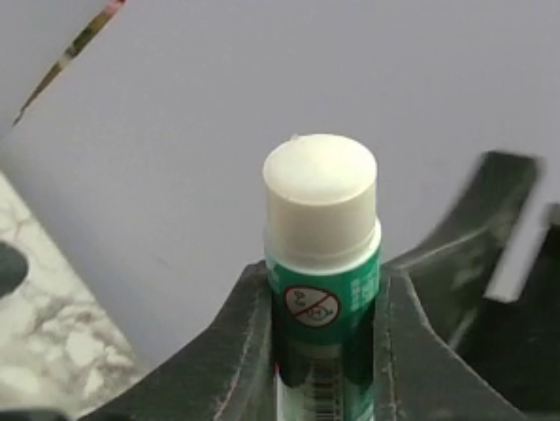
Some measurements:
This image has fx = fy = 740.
Measured from the camera, the closer of the point at 379,297 and the point at 534,85 is the point at 379,297.
The point at 127,399 sits 8.3 cm from the camera.
The z-distance from the camera to the point at 410,144 is 77.6 cm.
The camera is separated from the point at 38,38 by 87.7 cm.
The point at 313,80 appears at a camera distance of 81.5 cm.
The point at 230,342 has a depth from the camera of 10.4 cm.
